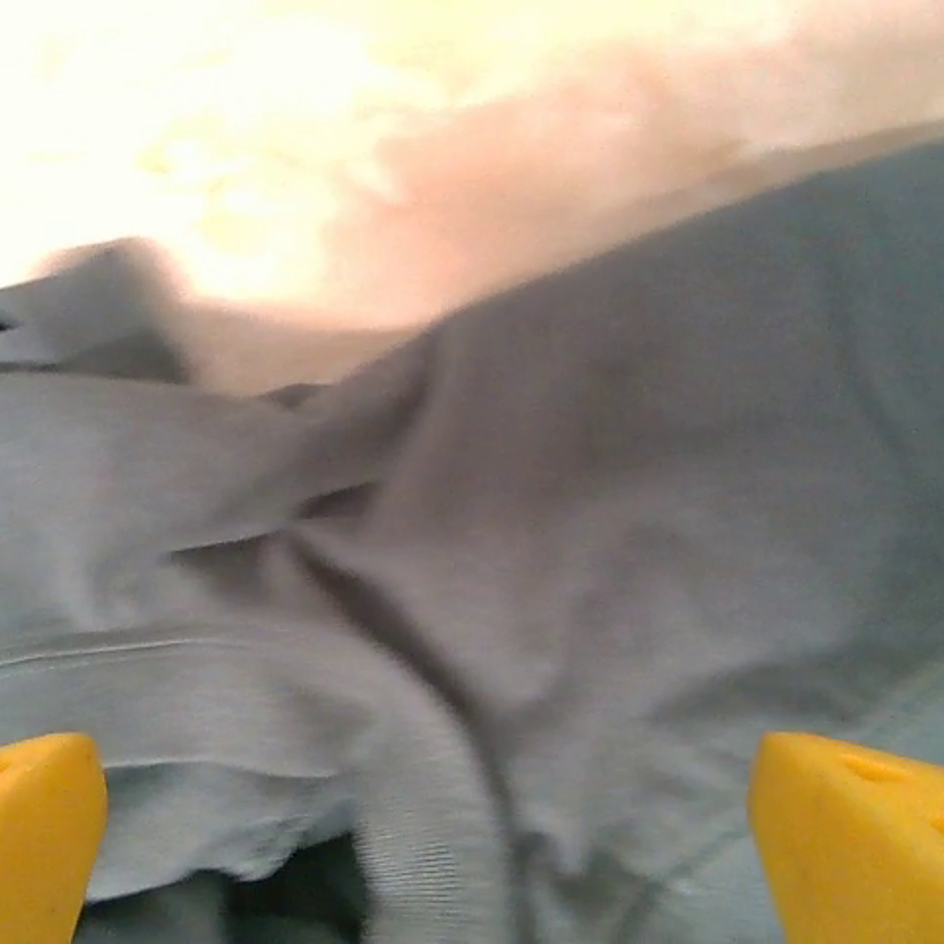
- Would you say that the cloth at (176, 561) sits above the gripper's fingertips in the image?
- yes
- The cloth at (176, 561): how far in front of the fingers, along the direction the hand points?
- 0.080 meters
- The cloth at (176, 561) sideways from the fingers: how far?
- left: 0.056 meters
